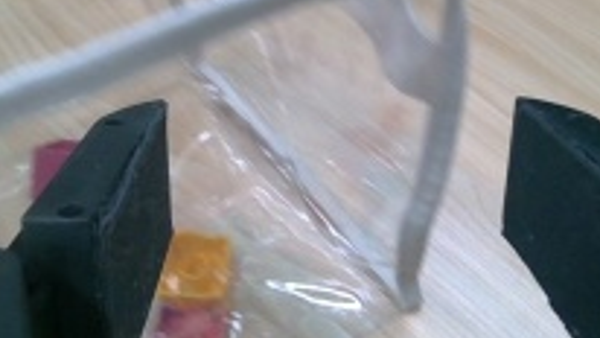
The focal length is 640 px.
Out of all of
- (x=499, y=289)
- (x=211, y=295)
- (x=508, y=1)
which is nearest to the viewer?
(x=211, y=295)

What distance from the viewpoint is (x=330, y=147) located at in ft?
1.201

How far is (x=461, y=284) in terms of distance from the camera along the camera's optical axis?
0.317 m

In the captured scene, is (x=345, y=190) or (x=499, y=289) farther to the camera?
(x=345, y=190)

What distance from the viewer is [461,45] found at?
17.5 cm

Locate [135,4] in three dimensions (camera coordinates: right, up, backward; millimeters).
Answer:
(-118, 118, -441)

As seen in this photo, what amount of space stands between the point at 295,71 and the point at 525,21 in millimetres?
159

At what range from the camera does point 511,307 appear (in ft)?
1.016

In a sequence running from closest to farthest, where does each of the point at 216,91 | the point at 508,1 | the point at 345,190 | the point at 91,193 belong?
the point at 91,193 < the point at 345,190 < the point at 216,91 < the point at 508,1

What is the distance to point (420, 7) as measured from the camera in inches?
6.75

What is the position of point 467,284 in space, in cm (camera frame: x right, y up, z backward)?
(8.1, -5.5, -31.7)

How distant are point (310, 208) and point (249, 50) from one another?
12.5cm

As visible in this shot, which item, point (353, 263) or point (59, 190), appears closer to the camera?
point (59, 190)

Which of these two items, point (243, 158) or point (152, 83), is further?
point (152, 83)

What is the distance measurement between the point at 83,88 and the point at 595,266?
0.095 m

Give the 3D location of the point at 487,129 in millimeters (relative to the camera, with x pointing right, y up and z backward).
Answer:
(109, 23, -369)

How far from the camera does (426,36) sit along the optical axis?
175 mm

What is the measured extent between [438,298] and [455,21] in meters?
0.179

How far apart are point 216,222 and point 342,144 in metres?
0.085

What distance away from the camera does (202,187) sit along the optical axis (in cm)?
35.2

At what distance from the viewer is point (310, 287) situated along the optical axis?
1.044 feet

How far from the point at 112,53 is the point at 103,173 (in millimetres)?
53

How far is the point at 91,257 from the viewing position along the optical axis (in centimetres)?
6.9
